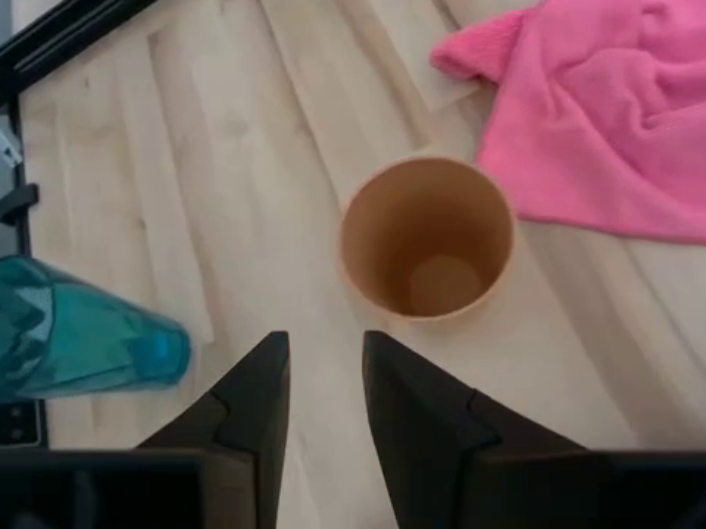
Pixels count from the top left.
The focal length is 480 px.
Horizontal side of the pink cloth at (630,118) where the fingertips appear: left
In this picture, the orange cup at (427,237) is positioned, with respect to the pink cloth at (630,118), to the left.
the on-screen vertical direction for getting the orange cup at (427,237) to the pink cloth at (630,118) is up
